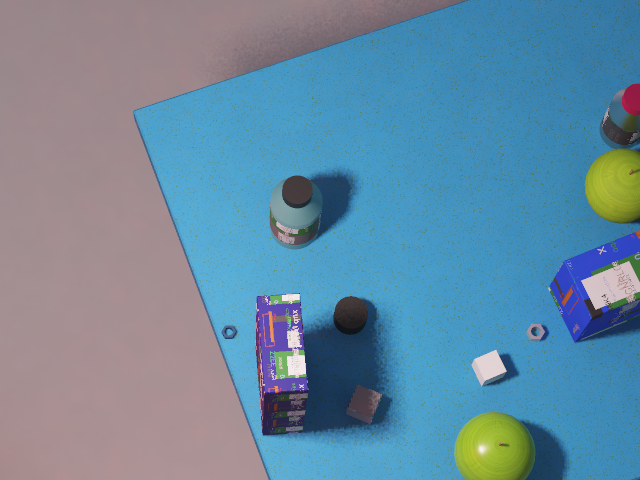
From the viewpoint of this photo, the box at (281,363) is 155cm away.
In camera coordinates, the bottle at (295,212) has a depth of 170cm.
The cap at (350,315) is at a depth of 174cm.
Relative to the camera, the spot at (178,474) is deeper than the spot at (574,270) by 88cm.
